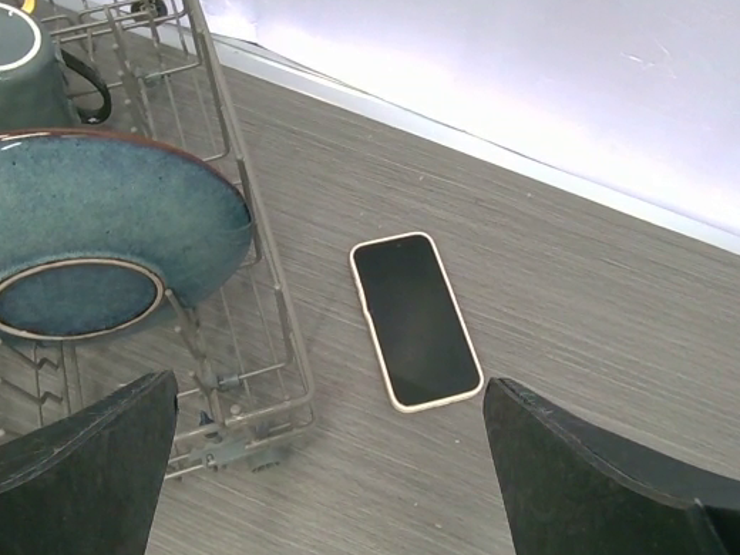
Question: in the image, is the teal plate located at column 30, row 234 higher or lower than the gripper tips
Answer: In the image, the teal plate located at column 30, row 234 appears higher than the gripper tips.

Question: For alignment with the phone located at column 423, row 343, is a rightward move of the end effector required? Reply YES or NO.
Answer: YES.

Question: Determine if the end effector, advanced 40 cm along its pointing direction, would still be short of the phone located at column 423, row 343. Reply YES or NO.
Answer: NO.

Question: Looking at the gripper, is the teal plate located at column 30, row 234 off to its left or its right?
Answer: My answer: left.

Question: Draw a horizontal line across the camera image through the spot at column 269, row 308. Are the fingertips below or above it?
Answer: In the camera image, the fingertips are below the spot at column 269, row 308.

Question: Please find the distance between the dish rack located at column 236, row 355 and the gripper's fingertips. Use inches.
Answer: My estimate: 12.1 in.

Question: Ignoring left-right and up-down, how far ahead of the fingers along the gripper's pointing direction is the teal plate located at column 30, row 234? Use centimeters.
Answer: Looks like 11.2 cm.

